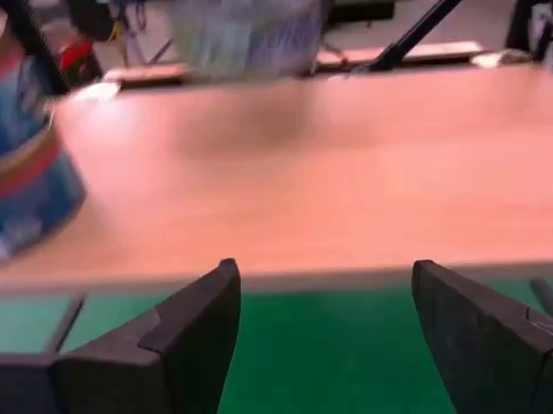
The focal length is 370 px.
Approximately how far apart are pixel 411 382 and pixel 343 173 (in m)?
0.158

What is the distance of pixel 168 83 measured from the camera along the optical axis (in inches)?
27.19

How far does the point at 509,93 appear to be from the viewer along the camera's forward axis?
0.255 meters

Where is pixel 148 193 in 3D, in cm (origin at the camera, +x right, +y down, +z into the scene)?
(-7.0, -0.7, 20.9)

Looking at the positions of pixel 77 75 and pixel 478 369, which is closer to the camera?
pixel 478 369

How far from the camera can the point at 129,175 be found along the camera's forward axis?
0.737ft

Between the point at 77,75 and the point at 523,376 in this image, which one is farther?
the point at 77,75

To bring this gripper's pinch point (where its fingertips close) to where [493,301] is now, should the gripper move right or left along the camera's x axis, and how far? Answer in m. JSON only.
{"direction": "right", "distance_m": 0.030}

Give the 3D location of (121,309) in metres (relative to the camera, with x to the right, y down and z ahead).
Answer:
(-0.134, 0.089, 0.327)

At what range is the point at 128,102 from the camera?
0.304 metres

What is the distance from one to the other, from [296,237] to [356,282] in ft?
0.112

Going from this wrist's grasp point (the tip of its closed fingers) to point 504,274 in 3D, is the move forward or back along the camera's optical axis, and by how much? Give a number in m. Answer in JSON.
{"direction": "forward", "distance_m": 0.040}

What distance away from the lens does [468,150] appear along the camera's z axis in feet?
0.686

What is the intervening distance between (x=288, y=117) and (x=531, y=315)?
0.212m

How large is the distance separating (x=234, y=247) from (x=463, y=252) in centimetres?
10.0

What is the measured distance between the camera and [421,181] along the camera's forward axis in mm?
192

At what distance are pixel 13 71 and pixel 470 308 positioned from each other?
0.628 ft

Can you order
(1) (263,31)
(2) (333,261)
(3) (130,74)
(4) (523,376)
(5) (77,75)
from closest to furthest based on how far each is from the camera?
(4) (523,376) → (2) (333,261) → (1) (263,31) → (3) (130,74) → (5) (77,75)

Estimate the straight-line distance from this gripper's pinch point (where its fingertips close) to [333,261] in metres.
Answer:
0.050

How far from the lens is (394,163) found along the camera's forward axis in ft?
0.676

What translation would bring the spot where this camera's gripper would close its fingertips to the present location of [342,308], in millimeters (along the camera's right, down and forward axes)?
(39, 63, 193)

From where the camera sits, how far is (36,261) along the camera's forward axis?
0.580 ft

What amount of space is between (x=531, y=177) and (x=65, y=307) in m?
0.366

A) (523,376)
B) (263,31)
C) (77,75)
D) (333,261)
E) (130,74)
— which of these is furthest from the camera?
(77,75)

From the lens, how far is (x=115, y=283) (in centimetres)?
16.4

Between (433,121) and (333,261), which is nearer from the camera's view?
(333,261)

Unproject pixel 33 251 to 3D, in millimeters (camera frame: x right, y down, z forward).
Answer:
(-116, 21, 182)
